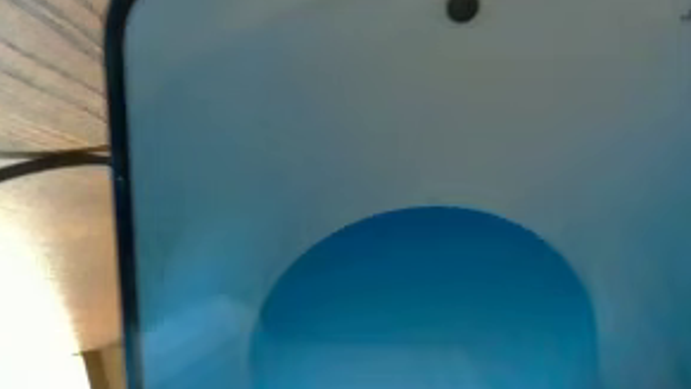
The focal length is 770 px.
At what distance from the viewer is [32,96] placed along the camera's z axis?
20.7 cm

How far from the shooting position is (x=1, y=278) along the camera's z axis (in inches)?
14.82

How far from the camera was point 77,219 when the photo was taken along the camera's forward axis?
1.089ft

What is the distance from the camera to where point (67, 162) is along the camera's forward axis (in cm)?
26.2

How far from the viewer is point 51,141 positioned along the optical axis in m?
0.239

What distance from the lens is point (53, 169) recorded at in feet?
0.869

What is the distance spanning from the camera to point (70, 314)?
544mm

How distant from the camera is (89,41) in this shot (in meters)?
0.192

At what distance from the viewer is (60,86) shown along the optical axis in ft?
0.687

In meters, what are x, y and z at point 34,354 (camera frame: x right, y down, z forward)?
(-0.288, 0.148, 0.678)
